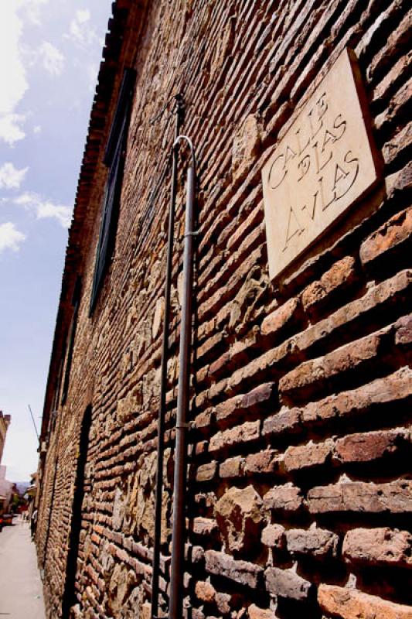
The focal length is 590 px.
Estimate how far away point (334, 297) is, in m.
1.17
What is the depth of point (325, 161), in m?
1.25
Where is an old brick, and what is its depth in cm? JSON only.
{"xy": [357, 309], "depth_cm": 110.2}
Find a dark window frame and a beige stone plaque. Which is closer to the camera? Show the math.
Dark window frame: at (112, 182), depth ≈ 454.2 cm
Beige stone plaque: at (318, 167), depth ≈ 127.9 cm
Comparison: 127.9 < 454.2
Closer: beige stone plaque
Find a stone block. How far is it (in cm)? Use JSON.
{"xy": [240, 518], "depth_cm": 134.7}
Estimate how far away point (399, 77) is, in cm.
111.3
